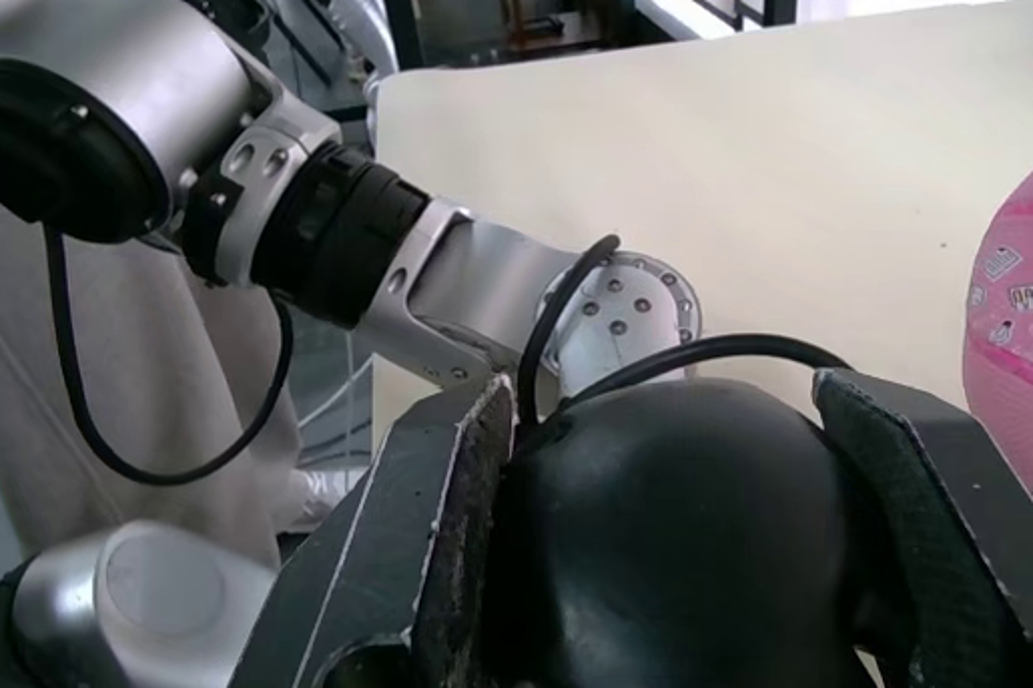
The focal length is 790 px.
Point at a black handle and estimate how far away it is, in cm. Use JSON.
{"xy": [689, 618], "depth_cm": 6.8}
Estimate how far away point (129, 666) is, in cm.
35.4
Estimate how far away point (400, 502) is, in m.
0.068
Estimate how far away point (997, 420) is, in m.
0.254
